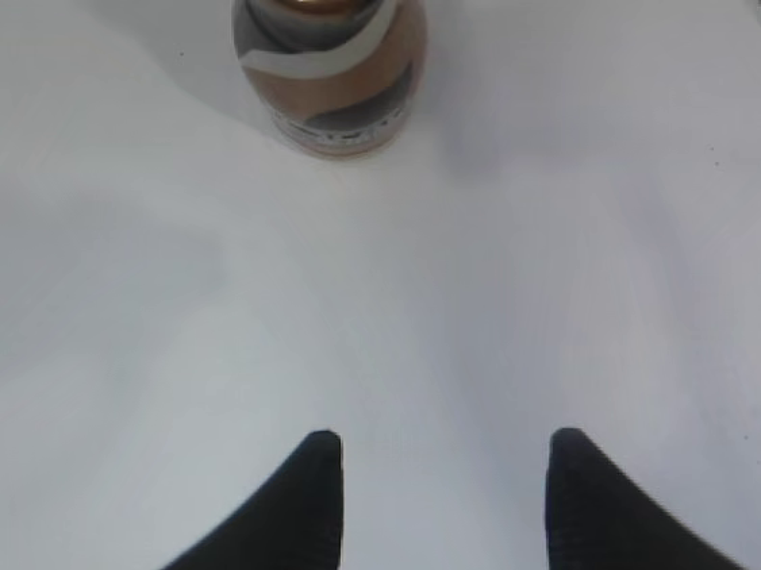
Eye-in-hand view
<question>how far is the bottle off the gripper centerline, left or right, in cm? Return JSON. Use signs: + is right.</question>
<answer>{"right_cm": -2.9}</answer>
